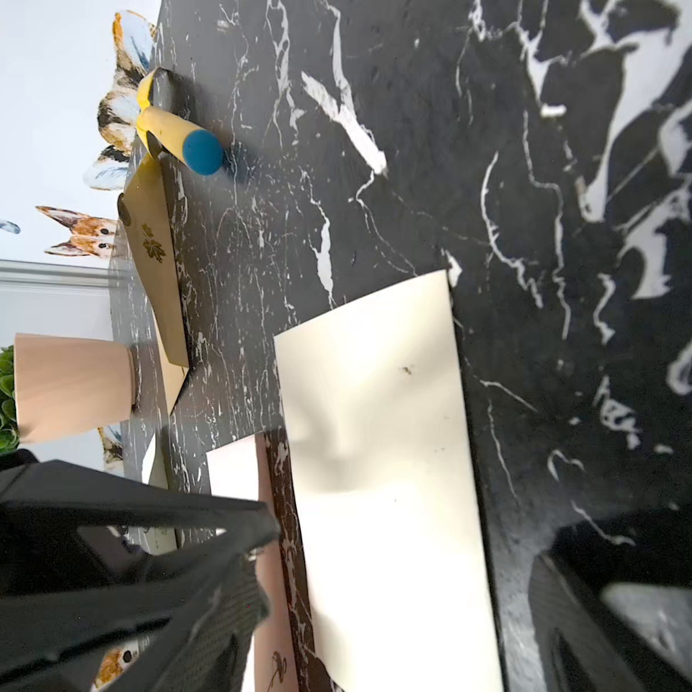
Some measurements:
Input: The paper near x=145, y=217 — how far ahead of the fingertips along the approach axis?
Output: Approximately 28.8 cm.
Input: Point the gripper at the paper near x=145, y=217: going by the camera picture, up or down?
Output: Go up to aim at the paper near x=145, y=217.
Input: Is the paper near x=145, y=217 right of the gripper or left of it?
Output: I'd say left.
